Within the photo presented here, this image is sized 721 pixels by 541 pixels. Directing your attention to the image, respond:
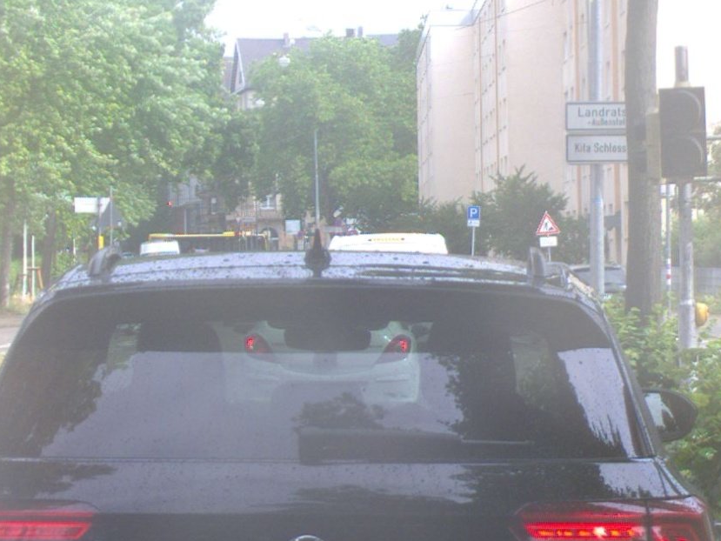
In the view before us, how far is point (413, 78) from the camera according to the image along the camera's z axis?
3489 cm

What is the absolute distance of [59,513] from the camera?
5.46 metres

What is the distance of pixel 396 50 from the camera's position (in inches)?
1374

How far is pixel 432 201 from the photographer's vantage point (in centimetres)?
3498

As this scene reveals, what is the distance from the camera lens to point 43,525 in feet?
18.2

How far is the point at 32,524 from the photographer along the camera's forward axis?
5.44 meters
